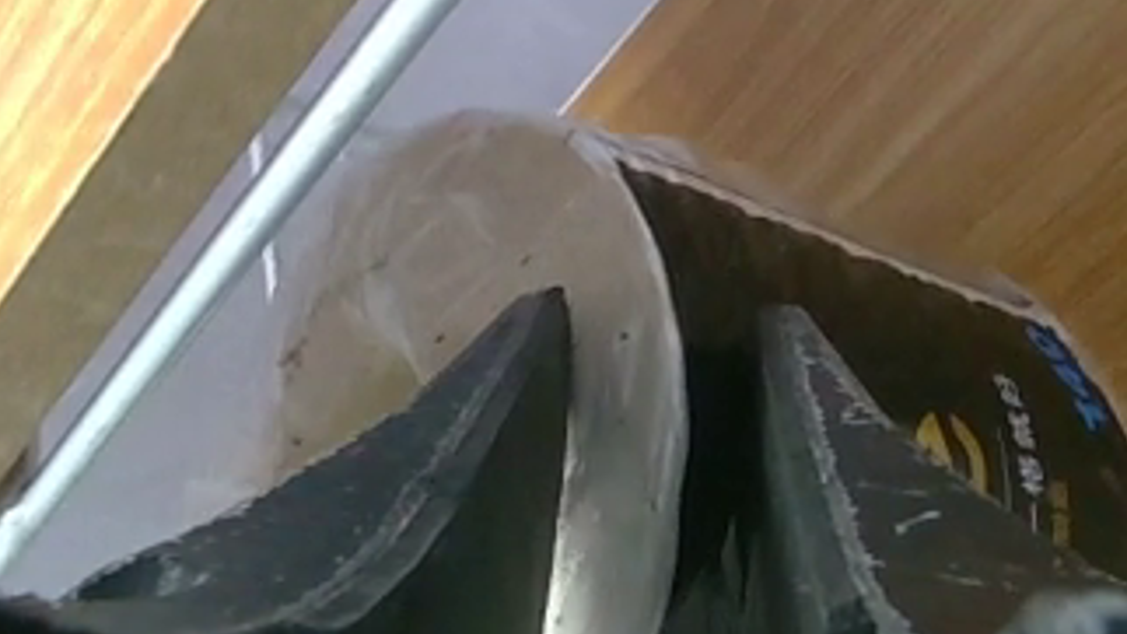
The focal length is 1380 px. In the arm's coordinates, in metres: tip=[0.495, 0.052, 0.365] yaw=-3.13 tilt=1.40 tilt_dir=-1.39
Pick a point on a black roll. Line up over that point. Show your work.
Black roll: pixel (915, 376)
Going straight down, the gripper lands at: (662, 332)
Gap right in the image ≈ 0.005 m
Gap up in the image ≈ 0.003 m
Image right, in the arm's axes = (cos(yaw), sin(yaw)) = (cos(-3.13), sin(-3.13)) = (-1.000, -0.012)
Image up, in the arm's axes = (-sin(yaw), cos(yaw)) = (0.012, -1.000)
Move = gap right × image right + gap up × image up = 0.005 × (-1.000, -0.012) + 0.003 × (0.012, -1.000) = (-0.005, -0.003) m
Goal = tip + move = (0.495, 0.052) + (-0.005, -0.003) = (0.490, 0.049) m
Length of the move = √((-0.005)² + (-0.003)²) = 0.006 m
Lined up to begin with (within 0.02 m)? 0.006 < 0.02, so yes
